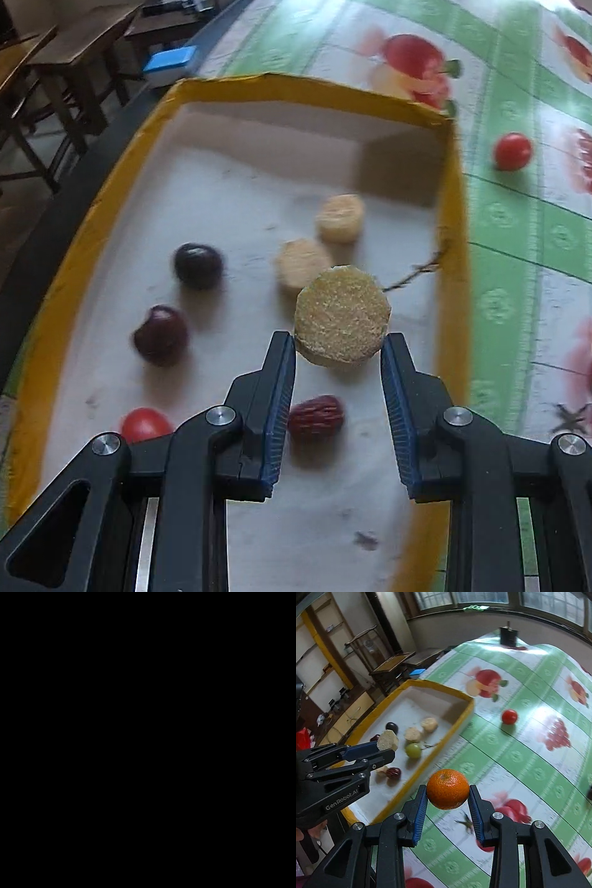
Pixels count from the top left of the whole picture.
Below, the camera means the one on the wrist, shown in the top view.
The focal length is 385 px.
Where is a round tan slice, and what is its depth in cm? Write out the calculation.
Pixel: (342, 314)
Edge pixels: (342, 266), (342, 364)
Size in the image = 364 - 266 = 98 px
True size ≈ 3.2 cm
Distance from the camera = focal length · true size / size in the image = 385 · 3.2 / 98 = 12.6 cm
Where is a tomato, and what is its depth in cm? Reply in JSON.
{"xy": [145, 423], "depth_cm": 14.4}
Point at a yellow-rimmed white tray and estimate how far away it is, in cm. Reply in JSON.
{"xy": [456, 222], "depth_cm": 19.1}
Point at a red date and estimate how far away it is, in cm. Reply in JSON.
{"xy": [316, 414], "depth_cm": 16.2}
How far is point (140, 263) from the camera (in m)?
0.198
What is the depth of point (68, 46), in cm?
83.5
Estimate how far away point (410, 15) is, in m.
0.297
